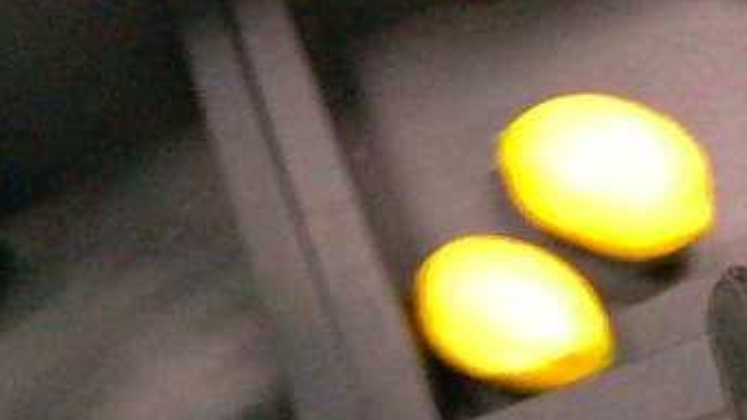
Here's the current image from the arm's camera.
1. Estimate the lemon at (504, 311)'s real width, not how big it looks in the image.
8 cm
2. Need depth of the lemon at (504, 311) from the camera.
Looks like 32 cm.
